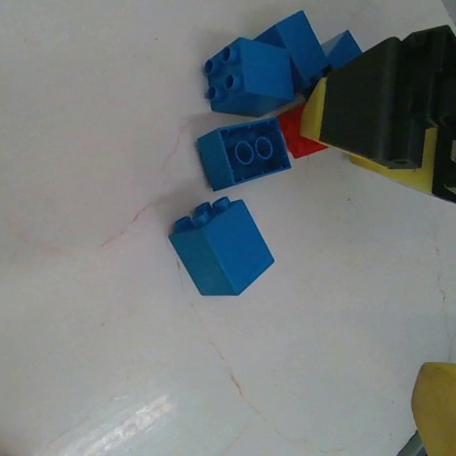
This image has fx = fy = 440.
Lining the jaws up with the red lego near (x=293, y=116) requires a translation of 64 millimeters right and 16 millimeters up.
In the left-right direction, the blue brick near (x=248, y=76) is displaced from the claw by 31 millimeters right.
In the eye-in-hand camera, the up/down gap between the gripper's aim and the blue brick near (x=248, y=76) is 43 millimeters up.
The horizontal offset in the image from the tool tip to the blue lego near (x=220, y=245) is 14 millimeters right.
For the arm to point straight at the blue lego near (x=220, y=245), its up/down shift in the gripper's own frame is 28 millimeters down.
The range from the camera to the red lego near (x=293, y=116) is 273 millimeters.
